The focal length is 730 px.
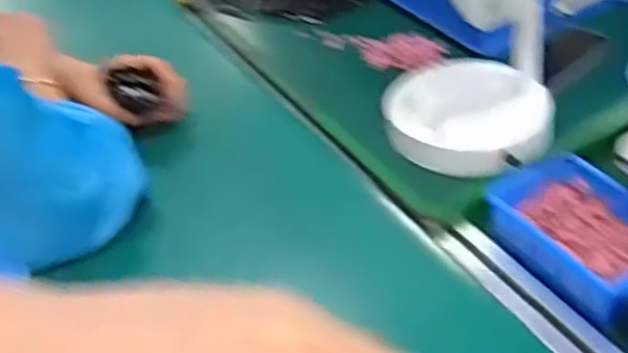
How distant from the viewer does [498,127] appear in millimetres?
668

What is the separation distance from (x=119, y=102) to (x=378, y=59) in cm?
28.2

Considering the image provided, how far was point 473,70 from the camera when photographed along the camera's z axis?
2.419 feet

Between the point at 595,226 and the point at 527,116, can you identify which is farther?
the point at 527,116

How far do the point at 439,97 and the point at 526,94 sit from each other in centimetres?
8.6

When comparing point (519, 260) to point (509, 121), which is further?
point (509, 121)

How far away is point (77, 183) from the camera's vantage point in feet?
2.136

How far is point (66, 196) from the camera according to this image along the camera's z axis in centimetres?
64.8

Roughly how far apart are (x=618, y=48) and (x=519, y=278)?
1.114 feet

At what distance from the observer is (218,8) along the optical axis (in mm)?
1006

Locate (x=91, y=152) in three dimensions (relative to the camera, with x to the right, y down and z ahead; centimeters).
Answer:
(-18.3, -2.1, 65.9)

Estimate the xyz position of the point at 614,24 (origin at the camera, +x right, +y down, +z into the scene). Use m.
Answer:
(0.347, -0.176, 0.797)

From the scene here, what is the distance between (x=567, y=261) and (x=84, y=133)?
0.412 metres

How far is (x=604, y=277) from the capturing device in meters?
0.522

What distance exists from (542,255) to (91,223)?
0.377 m

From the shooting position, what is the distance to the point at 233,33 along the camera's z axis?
963 mm

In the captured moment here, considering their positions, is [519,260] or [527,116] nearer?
[519,260]

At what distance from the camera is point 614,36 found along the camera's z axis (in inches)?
30.89

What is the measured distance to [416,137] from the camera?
686mm

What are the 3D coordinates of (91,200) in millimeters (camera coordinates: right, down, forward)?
(-182, 19, 659)

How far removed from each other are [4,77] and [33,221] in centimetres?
11.6
